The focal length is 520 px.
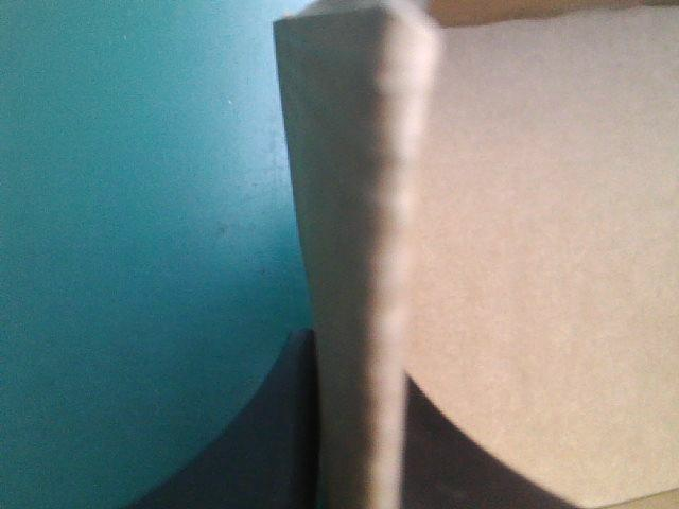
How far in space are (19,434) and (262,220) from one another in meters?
0.176

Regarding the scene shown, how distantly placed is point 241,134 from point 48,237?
12.0 centimetres

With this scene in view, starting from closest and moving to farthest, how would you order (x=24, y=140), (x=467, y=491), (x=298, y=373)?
(x=467, y=491) < (x=298, y=373) < (x=24, y=140)

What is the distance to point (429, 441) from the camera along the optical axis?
7.3 cm

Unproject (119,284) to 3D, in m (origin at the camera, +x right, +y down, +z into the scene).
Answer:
(-0.121, 0.032, 0.297)

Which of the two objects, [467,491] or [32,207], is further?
[32,207]

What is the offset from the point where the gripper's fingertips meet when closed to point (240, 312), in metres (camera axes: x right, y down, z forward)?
(-0.057, 0.018, 0.187)

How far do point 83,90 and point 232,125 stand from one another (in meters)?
0.083

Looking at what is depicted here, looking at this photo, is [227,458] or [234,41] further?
[234,41]

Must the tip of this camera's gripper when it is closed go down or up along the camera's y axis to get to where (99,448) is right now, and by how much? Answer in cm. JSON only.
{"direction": "down", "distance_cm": 9.1}

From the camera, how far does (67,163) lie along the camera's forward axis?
0.293 meters

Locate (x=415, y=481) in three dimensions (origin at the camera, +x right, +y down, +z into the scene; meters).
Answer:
(0.010, 0.030, 0.063)

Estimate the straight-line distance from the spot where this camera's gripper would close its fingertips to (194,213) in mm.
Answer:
205

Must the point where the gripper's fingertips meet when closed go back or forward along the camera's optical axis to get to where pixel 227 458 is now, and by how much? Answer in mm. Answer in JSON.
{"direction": "back", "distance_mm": 51}

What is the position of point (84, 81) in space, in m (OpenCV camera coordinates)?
(-0.140, -0.082, 0.295)

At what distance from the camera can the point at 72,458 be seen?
29.3 centimetres

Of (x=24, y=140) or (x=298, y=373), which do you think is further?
(x=24, y=140)

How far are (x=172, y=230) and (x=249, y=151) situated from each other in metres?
0.064

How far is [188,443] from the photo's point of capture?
304mm

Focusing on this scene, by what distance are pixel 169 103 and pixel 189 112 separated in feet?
0.040

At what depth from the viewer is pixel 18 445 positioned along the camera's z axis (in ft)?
0.948

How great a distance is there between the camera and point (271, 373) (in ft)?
0.306

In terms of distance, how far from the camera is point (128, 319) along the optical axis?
0.297 meters

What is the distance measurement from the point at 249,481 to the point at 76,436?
280 millimetres

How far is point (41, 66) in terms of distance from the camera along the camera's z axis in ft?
0.956

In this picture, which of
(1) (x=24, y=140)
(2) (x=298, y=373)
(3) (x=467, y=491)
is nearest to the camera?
(3) (x=467, y=491)

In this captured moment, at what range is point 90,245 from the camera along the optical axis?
29.4cm
